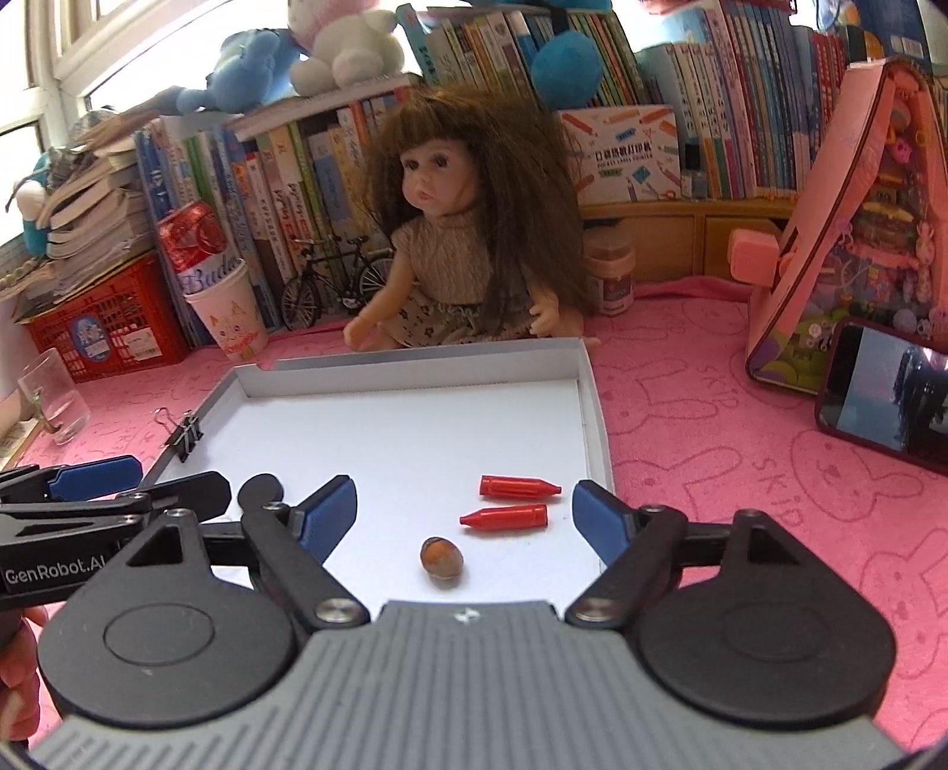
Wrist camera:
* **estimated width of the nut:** 2.1 centimeters
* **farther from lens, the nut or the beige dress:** the beige dress
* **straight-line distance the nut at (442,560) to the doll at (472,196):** 25.8 centimeters
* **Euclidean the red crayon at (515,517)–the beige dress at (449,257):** 22.7 centimeters
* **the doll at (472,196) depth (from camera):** 32.1 centimeters
